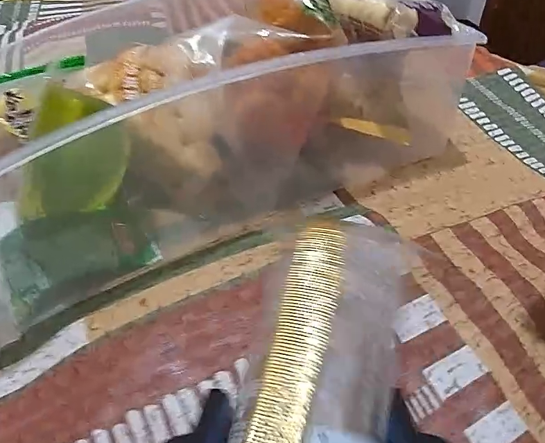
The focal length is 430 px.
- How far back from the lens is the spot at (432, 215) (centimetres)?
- 17.9 centimeters
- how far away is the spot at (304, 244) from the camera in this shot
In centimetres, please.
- 12.3 centimeters
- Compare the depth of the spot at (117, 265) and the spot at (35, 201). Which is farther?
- The spot at (117, 265)
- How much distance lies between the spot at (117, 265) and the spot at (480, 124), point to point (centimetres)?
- 22.9 centimeters
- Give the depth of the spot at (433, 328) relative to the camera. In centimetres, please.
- 13.4 centimeters
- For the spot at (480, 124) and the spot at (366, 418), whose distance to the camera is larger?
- The spot at (480, 124)
